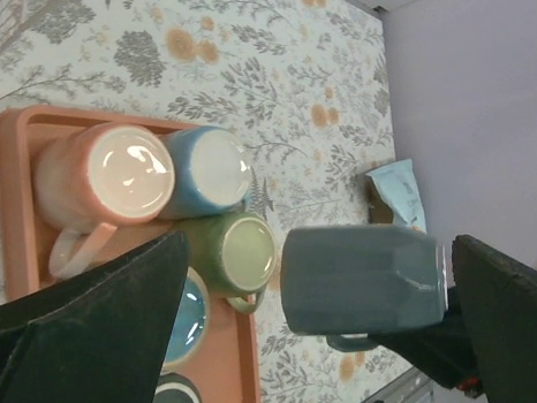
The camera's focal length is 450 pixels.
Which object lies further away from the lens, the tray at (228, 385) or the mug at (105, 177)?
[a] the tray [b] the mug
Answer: a
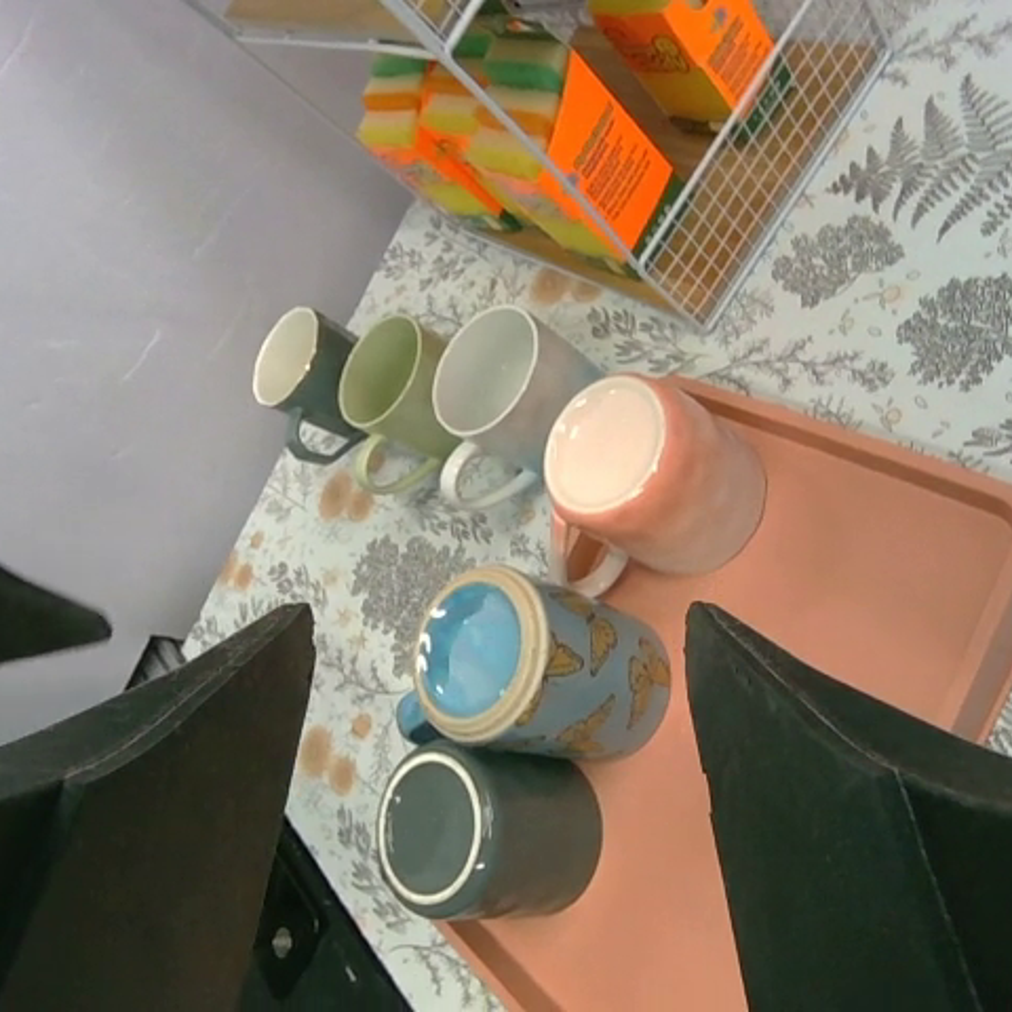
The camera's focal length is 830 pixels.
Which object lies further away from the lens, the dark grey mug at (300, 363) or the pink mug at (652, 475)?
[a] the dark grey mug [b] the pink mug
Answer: a
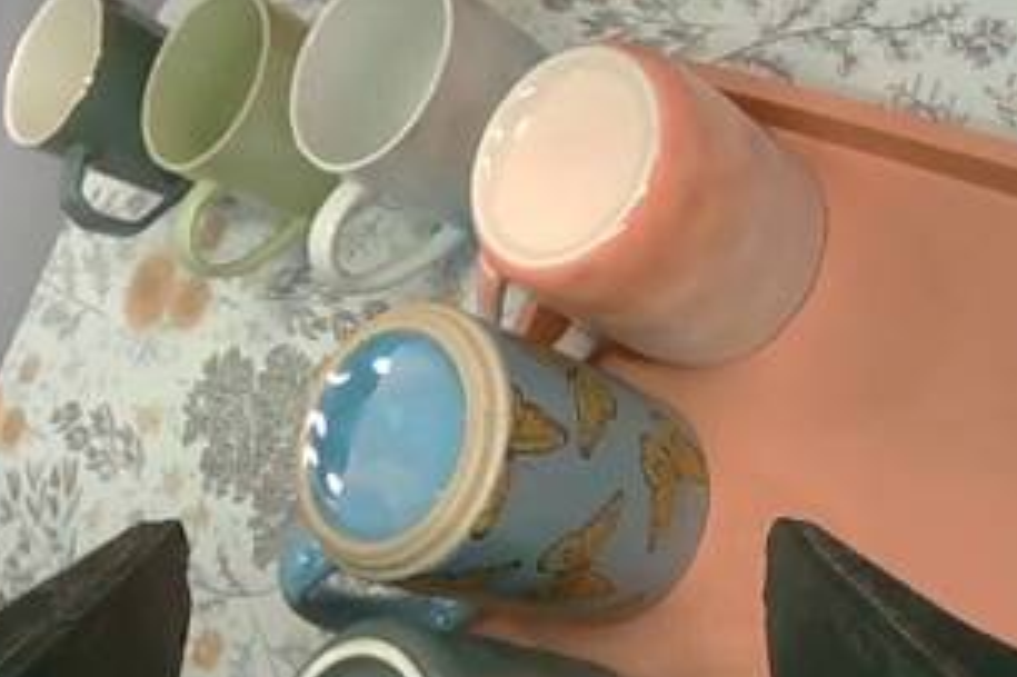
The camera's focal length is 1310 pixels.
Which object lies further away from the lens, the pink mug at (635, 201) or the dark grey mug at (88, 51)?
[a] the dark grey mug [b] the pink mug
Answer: a
